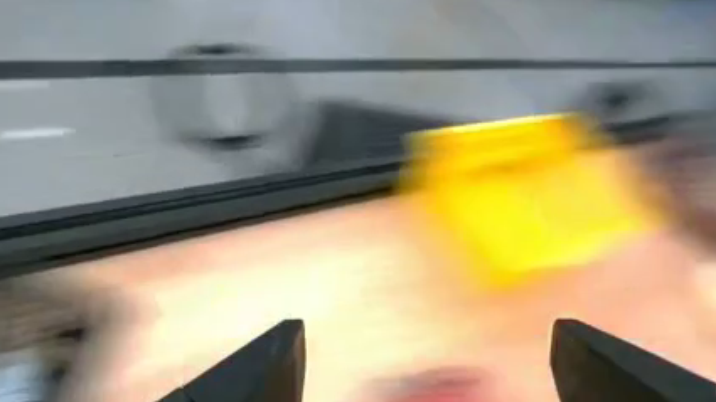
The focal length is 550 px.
### How should I move, left or right, to get my gripper in line with the yellow basket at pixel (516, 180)?
A: right B: left
A

### From the fingertips, how far forward (along the gripper axis) is the yellow basket?
A: 60 cm B: 107 cm C: 33 cm D: 19 cm
C

